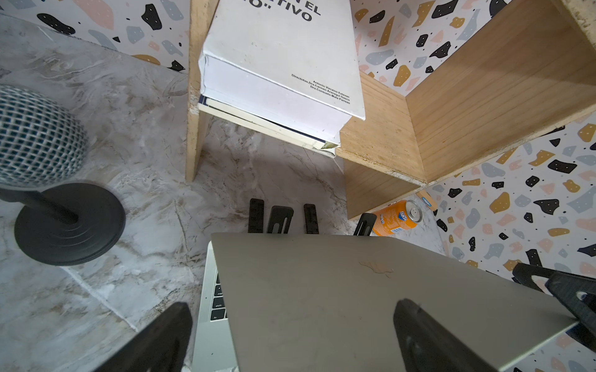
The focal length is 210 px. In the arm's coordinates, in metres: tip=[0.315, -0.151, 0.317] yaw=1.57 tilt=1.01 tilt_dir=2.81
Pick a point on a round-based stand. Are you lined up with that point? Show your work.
Round-based stand: pixel (56, 243)
Spot straight below the gripper: (218, 308)
Gap right in the picture ~ -0.206 m
Gap up in the picture ~ 0.074 m
Picture right, in the arm's axes = (cos(yaw), sin(yaw)) = (cos(1.57), sin(1.57)) = (0.001, 1.000)
Picture up, in the arm's axes = (-sin(yaw), cos(yaw)) = (-1.000, 0.001)
Move = gap right * picture right + gap up * picture up = -0.206 * (0.001, 1.000) + 0.074 * (-1.000, 0.001) = (-0.074, -0.206) m
Goal = tip + move = (0.315, -0.151) + (-0.074, -0.206) = (0.241, -0.357) m
Distance to move = sqrt((-0.074)**2 + (-0.206)**2) = 0.219 m
Lined up (within 0.02 m)? 0.219 >= 0.02, so no
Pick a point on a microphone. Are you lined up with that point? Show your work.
Microphone: pixel (71, 219)
Spot straight below the gripper: (218, 308)
Gap right in the picture ~ -0.198 m
Gap up in the picture ~ 0.103 m
Picture right, in the arm's axes = (cos(yaw), sin(yaw)) = (cos(1.57), sin(1.57)) = (0.001, 1.000)
Picture up, in the arm's axes = (-sin(yaw), cos(yaw)) = (-1.000, 0.001)
Move = gap right * picture right + gap up * picture up = -0.198 * (0.001, 1.000) + 0.103 * (-1.000, 0.001) = (-0.103, -0.198) m
Goal = tip + move = (0.315, -0.151) + (-0.103, -0.198) = (0.212, -0.349) m
Distance to move = sqrt((-0.103)**2 + (-0.198)**2) = 0.223 m
Lined up (within 0.02 m)? 0.223 >= 0.02, so no
